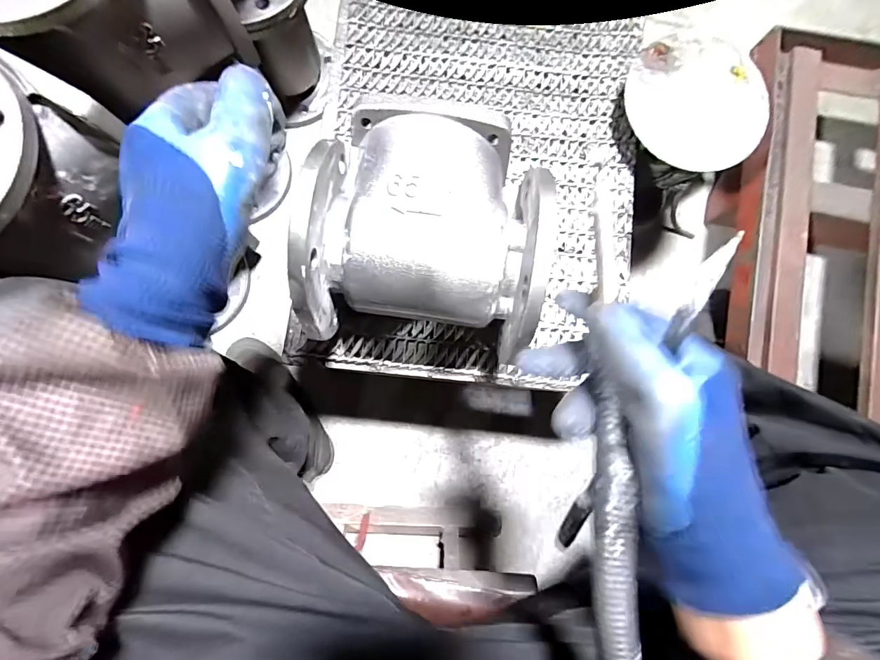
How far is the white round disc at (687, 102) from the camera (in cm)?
48.3
